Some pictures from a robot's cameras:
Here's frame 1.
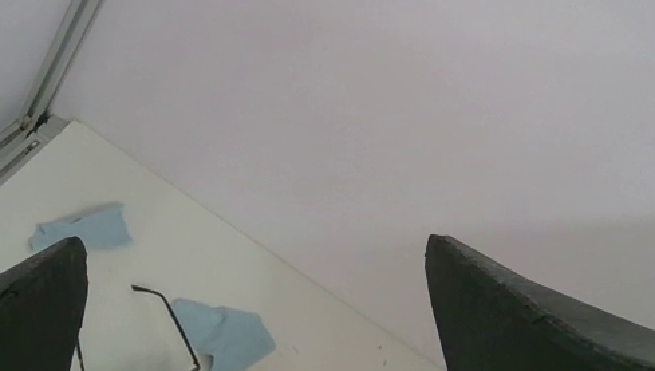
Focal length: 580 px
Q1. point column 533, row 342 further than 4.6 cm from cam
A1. Yes

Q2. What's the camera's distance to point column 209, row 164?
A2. 88.1 cm

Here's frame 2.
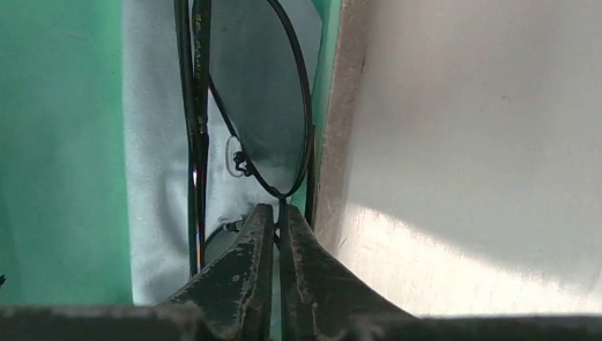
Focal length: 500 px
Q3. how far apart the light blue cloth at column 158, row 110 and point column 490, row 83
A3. 9.2 cm

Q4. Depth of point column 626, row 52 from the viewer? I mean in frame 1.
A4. 71.8 cm

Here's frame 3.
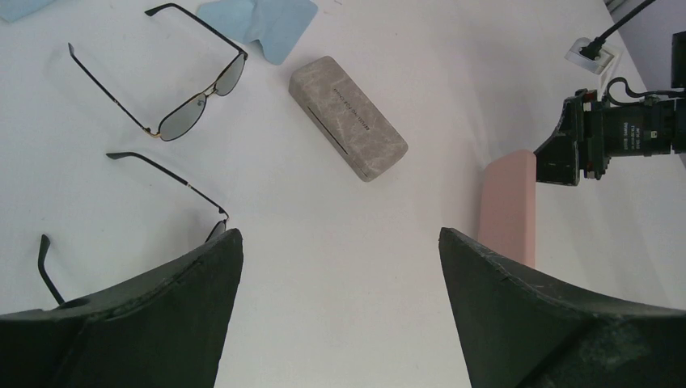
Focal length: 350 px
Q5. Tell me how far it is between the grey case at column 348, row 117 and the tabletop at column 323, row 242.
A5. 14.9 cm

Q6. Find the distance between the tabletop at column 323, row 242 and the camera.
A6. 38.6 cm

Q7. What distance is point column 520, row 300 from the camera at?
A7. 8.1 cm

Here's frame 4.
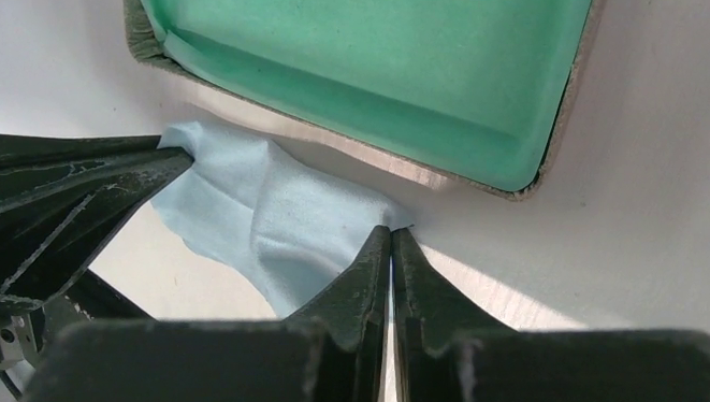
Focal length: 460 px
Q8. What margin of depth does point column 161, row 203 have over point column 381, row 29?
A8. 9.9 cm

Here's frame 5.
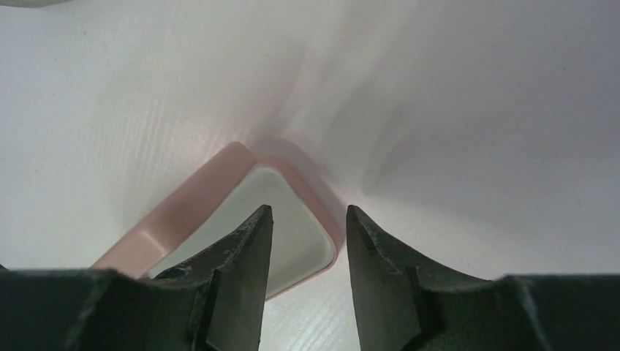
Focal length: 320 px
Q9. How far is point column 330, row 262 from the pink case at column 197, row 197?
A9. 9.6 cm

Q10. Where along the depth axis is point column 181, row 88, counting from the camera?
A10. 17.6 cm

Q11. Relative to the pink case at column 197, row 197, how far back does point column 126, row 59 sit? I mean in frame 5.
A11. 6.9 cm

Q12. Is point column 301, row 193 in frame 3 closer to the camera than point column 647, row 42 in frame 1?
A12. Yes

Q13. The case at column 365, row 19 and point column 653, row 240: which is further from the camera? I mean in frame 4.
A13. The case at column 365, row 19

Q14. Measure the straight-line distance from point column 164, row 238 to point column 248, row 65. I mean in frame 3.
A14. 23.6 cm

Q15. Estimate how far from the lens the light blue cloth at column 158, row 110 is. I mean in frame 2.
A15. 14.7 cm

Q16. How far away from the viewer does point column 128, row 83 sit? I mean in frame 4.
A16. 22.0 cm

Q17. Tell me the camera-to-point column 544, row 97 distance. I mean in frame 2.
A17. 11.6 cm

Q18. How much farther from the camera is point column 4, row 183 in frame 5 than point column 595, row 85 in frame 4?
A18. 14.9 cm

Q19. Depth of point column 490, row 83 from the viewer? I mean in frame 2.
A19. 12.1 cm

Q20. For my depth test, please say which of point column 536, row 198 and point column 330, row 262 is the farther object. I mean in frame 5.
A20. Point column 330, row 262

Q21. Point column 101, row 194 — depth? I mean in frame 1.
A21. 79.9 cm

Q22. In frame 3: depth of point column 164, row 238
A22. 34.1 cm

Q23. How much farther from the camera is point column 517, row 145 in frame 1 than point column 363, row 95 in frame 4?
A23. 65.5 cm

